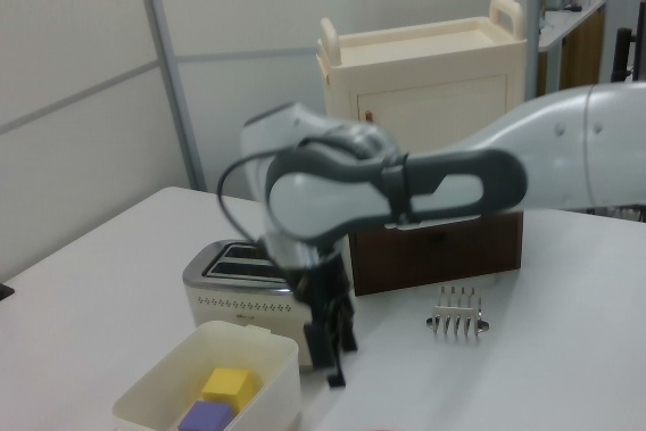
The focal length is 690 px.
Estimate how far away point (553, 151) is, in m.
0.598
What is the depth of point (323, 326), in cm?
80.8
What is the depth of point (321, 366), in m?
0.824
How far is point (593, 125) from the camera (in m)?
0.585
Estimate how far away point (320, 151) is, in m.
0.671
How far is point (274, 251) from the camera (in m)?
0.814
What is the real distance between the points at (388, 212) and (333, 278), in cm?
20.4
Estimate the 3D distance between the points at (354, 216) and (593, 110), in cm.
22.9
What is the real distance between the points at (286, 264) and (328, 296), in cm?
6.4
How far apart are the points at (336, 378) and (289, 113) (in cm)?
31.9
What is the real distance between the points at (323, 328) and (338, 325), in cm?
4.4
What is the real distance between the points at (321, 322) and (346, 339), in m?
0.117
